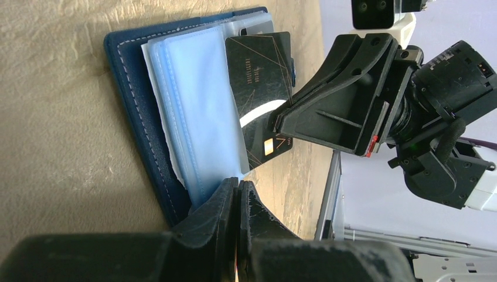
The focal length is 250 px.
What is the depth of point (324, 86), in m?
0.195
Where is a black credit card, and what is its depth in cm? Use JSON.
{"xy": [258, 53], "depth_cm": 15.8}
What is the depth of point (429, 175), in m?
0.253
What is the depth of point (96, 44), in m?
0.085
